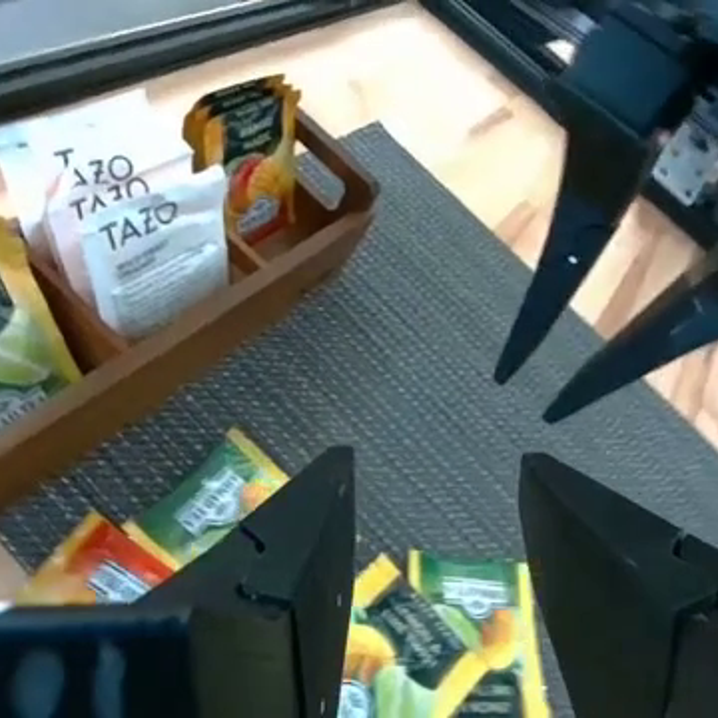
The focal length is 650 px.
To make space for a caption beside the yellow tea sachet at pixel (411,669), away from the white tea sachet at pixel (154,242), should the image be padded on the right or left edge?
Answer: Right
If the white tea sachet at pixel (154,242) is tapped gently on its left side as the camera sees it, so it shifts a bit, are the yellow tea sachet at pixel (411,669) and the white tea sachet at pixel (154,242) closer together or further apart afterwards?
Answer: Closer together
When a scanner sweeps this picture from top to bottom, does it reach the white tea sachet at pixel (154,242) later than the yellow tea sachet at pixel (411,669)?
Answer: No
